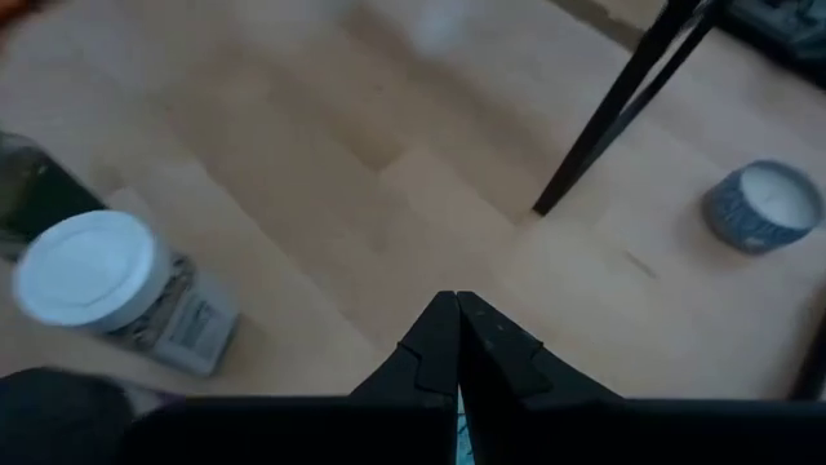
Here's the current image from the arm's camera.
Work out how far the small jar @ x=105, y=283 is from the camera's viewpoint.
=> 0.146 m
Can u tell how long the small jar @ x=105, y=283 is
=> 0.106 m
Before I do anything, I need to know how wide the small jar @ x=105, y=283 is.
=> 0.043 m
